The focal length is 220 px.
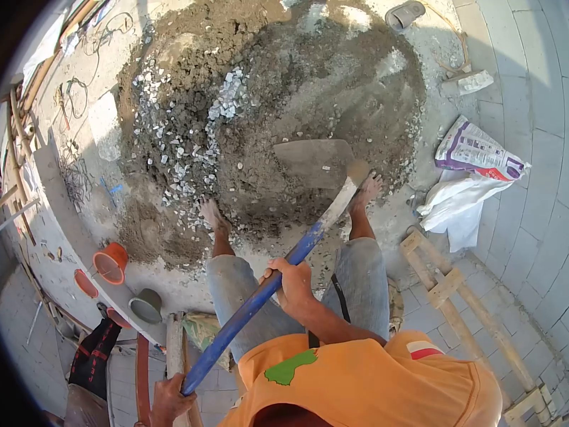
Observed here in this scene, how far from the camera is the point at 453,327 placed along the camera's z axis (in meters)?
0.714

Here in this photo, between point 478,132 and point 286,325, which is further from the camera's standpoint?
point 478,132

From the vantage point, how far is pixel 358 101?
802 millimetres

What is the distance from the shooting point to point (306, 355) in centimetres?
27.1

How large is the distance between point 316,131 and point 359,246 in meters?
0.449

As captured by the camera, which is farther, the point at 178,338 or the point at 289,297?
the point at 178,338

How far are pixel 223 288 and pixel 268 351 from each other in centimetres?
21.1

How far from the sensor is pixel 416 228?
3.621 feet

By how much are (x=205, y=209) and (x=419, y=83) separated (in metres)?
1.170

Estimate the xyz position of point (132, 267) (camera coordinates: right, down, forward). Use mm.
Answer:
(-1024, 352, 1163)

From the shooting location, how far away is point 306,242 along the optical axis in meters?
0.434

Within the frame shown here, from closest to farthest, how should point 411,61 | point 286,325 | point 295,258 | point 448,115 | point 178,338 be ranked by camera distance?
point 295,258 < point 286,325 < point 411,61 < point 448,115 < point 178,338

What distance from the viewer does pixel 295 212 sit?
980 mm

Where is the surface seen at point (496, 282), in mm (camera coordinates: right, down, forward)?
(1532, 526, 966)

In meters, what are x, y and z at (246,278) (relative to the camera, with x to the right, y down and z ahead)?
(-0.114, 0.189, 0.618)

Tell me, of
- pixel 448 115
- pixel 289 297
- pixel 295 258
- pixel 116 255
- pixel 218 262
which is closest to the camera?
pixel 289 297

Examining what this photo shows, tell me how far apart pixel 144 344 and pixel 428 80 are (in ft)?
8.245

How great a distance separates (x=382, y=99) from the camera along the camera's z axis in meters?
0.803

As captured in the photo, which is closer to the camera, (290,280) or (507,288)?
(290,280)

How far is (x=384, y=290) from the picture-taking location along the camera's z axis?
1.748 feet

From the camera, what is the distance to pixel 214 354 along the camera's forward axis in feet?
1.107

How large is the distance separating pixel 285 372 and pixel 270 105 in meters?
0.733

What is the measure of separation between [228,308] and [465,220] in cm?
146.9
